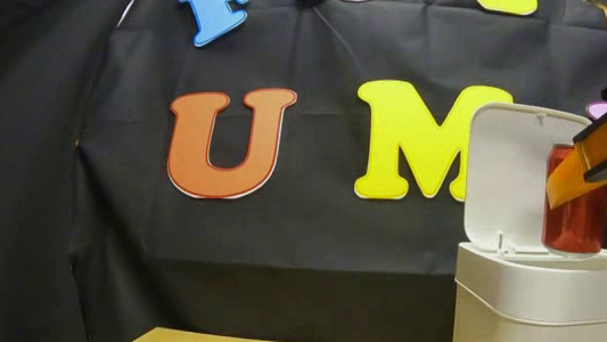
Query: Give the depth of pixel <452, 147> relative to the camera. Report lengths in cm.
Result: 75.5 cm
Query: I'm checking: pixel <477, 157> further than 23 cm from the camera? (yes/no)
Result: yes
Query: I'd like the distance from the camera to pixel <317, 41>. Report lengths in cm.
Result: 87.3 cm
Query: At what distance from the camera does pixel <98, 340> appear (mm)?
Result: 751 mm
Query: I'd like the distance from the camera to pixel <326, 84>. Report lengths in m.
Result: 0.836 m
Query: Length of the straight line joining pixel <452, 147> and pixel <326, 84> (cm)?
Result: 33.0 cm
